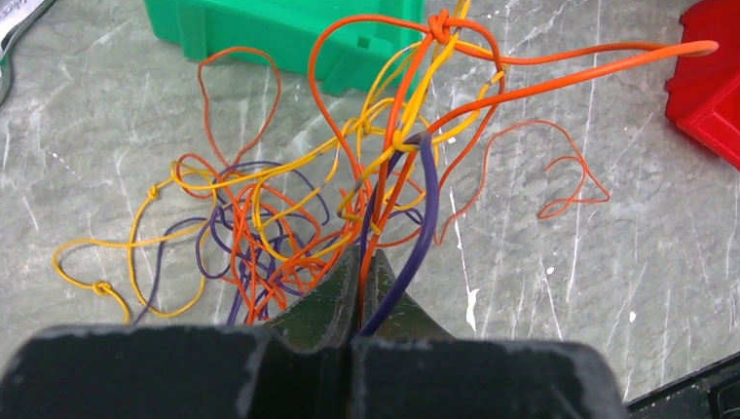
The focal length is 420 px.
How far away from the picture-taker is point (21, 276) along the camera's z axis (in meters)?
0.23

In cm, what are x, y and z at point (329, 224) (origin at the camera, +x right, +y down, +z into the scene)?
(-2.8, 1.1, 29.5)

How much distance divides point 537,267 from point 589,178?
0.339 ft

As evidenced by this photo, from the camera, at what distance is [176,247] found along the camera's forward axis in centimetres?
26.2

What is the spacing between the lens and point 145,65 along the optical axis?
0.871ft

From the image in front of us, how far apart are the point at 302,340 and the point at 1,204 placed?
0.25 metres

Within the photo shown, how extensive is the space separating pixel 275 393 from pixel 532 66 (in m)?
0.39

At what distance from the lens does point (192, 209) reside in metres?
0.27

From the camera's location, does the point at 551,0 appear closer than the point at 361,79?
No

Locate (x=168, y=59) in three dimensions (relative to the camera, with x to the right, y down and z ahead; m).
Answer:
(-0.128, -0.095, 0.270)

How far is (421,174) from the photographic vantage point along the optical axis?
1.054 feet

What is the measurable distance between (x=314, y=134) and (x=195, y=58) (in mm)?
89

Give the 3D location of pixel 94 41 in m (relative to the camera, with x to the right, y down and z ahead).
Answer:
(-0.166, -0.102, 0.258)

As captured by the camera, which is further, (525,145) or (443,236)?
(525,145)

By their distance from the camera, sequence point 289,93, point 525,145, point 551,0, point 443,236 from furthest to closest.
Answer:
point 551,0 → point 525,145 → point 443,236 → point 289,93

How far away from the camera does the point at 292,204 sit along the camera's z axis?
0.29 m

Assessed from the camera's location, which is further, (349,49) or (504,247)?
(504,247)

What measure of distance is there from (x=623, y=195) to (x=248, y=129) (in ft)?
1.14

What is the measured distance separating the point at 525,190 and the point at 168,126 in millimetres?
276

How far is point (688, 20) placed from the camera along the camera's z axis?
0.44 metres

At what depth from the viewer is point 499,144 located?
1.151 feet

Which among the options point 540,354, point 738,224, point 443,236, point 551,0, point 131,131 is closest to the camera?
point 540,354

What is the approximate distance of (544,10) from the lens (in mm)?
383
